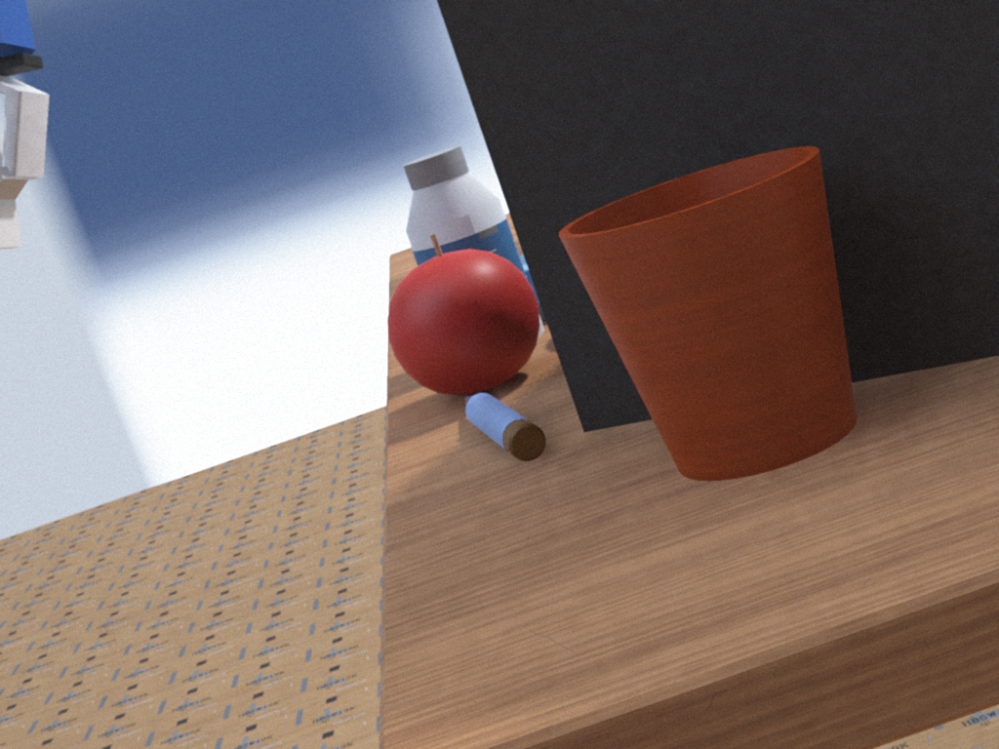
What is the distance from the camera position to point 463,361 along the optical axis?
66.2cm

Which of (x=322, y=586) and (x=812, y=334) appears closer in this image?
(x=812, y=334)

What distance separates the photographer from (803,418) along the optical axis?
1.470ft

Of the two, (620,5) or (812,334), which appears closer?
(812,334)

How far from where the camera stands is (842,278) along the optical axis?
500 mm

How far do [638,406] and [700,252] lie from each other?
0.130 metres

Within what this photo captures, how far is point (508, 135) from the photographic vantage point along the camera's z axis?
0.538 m

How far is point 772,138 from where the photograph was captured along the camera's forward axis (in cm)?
49.5

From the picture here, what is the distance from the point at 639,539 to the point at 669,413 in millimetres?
44

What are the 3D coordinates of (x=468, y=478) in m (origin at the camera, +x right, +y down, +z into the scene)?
(-0.011, 0.037, 0.557)

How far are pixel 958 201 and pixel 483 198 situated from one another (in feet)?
1.049

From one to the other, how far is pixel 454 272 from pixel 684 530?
26.2cm

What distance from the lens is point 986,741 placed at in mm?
1962

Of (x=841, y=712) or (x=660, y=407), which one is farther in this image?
(x=660, y=407)

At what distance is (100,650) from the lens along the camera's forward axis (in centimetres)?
365.7

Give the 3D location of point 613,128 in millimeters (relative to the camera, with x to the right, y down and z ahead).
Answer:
(38, -82, 519)

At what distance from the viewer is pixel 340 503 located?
422.5cm
